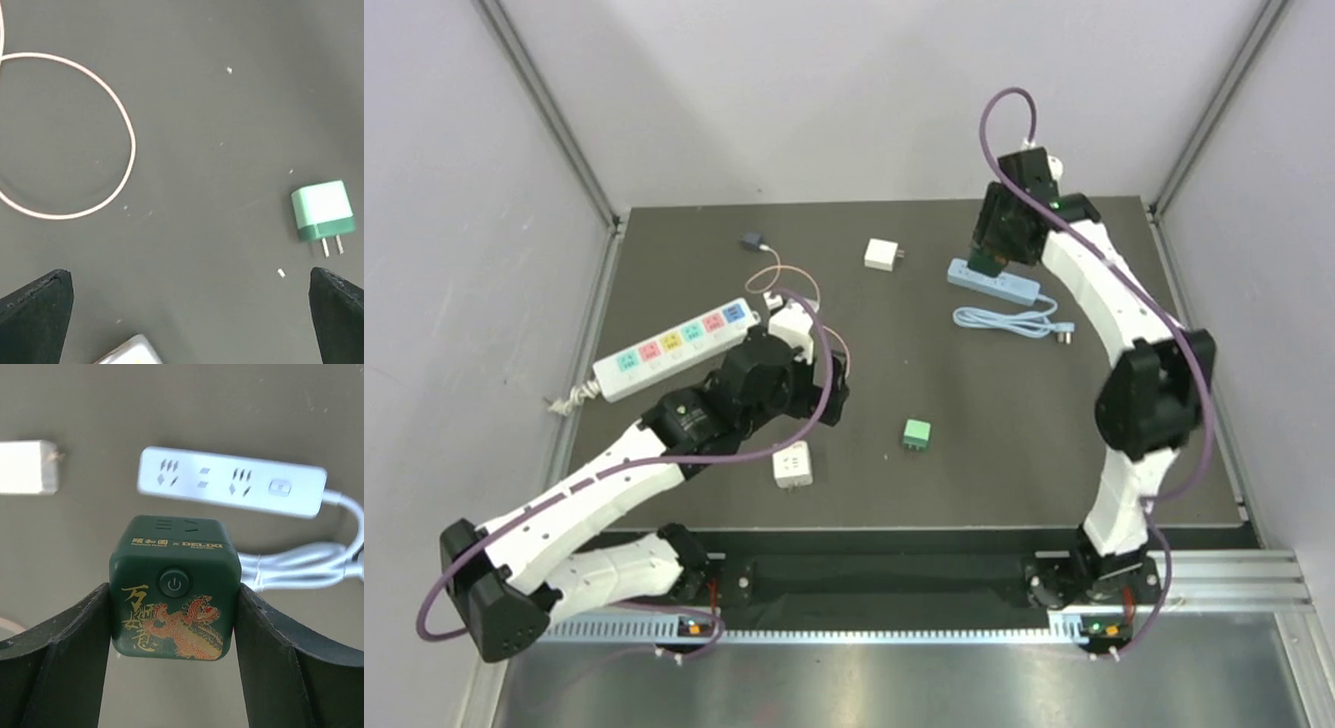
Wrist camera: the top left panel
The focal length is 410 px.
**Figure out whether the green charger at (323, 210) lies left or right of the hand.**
right

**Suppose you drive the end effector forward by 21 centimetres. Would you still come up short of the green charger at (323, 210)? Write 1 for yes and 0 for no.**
0

